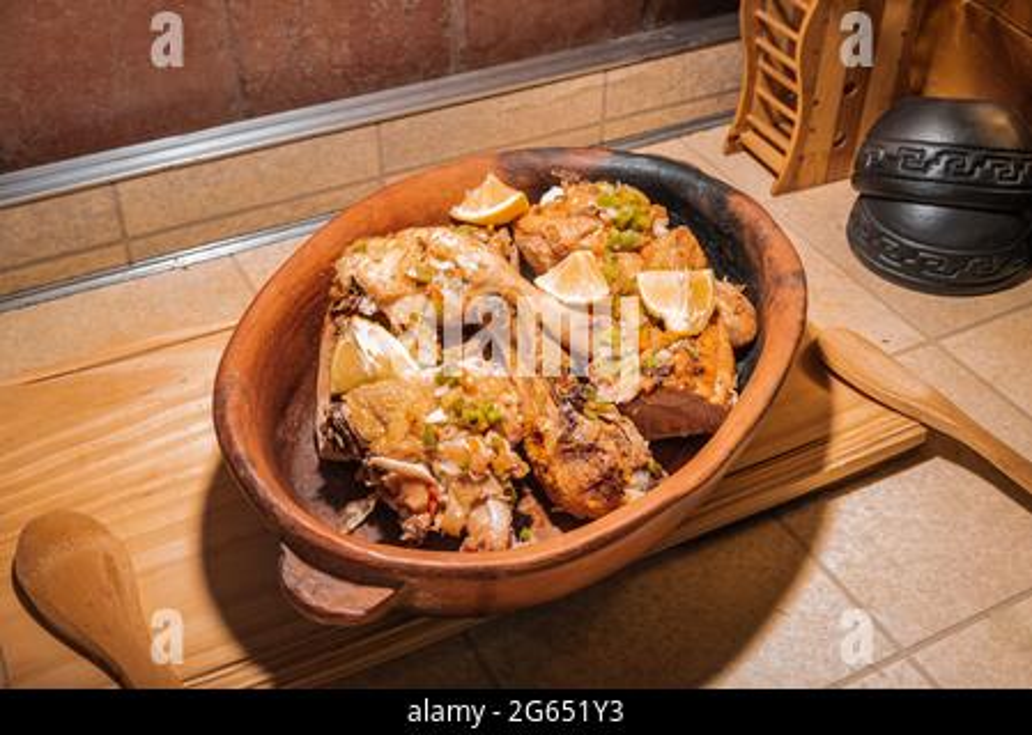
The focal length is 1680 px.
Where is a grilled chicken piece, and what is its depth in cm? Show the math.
Position in the image: (582, 221)
Opposite edges: (516, 240), (663, 207)
Apparent size = sqrt((663 - 516)^2 + (240 - 207)^2) = 151 px
Real size: about 9.9 cm
Depth = focal length * real size / apparent size = 1680 * 9.9 / 151 = 110.1 cm
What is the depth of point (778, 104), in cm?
153.3
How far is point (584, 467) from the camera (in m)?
0.991
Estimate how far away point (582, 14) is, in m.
1.511
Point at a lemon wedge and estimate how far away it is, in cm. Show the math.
Position in the image: (366, 357)
Opposite edges: (332, 364), (405, 350)
Apparent size = sqrt((405 - 332)^2 + (364 - 350)^2) = 74 px
Real size: about 4.6 cm
Depth = focal length * real size / apparent size = 1680 * 4.6 / 74 = 104.4 cm
